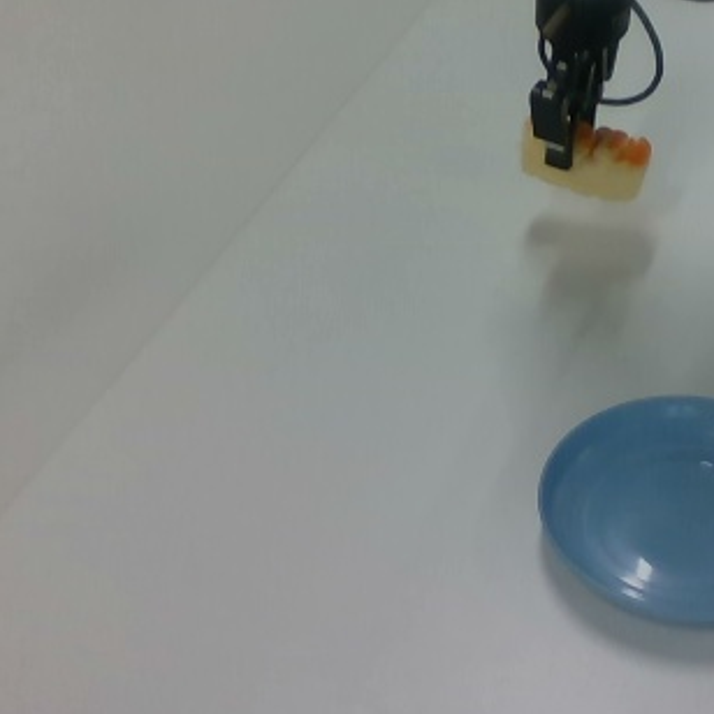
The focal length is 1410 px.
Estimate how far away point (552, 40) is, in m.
1.09
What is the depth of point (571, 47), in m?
1.08
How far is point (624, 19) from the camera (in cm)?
108.3
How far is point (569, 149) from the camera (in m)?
1.16
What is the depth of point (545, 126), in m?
1.13
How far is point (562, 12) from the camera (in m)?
1.07
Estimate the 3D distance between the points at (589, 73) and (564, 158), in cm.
8.7
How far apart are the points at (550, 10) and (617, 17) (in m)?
0.05
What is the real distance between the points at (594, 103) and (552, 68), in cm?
9.9
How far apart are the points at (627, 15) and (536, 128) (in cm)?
11.5
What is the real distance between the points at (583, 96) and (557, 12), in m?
0.08
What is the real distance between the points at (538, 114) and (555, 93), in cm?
3.0
